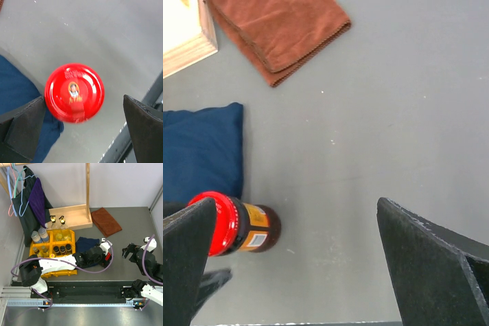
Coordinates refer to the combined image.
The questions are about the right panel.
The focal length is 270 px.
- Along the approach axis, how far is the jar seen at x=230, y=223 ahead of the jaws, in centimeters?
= 4.8
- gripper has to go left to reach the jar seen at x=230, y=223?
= yes
